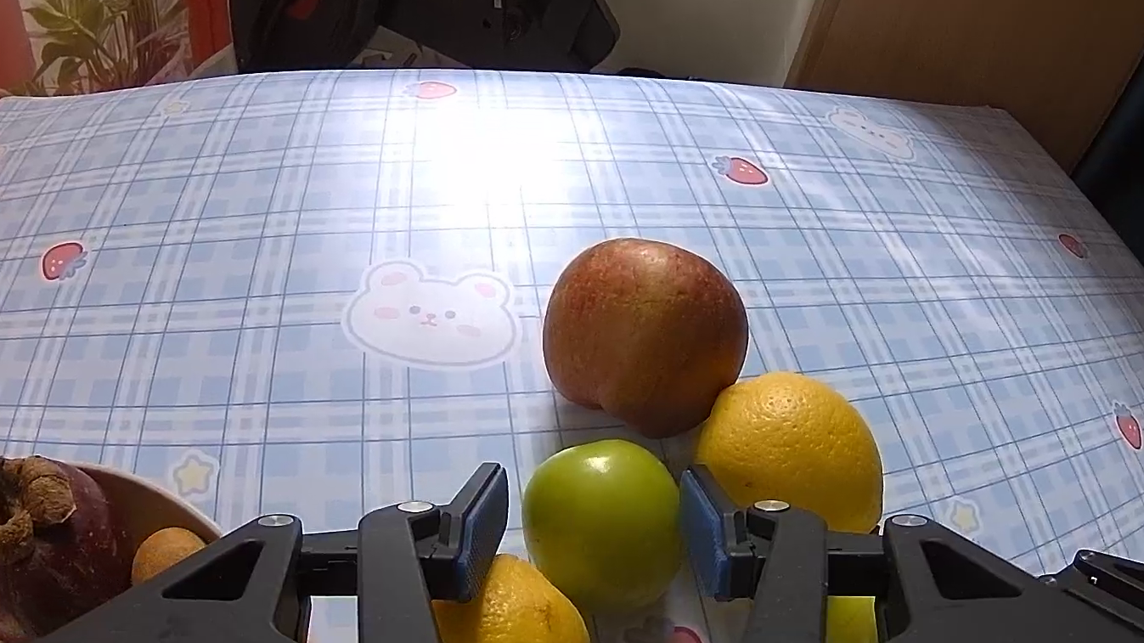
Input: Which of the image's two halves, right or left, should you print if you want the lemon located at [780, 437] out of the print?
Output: left
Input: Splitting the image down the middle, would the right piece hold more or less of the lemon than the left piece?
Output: more
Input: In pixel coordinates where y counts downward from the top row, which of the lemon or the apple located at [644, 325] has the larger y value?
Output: the lemon
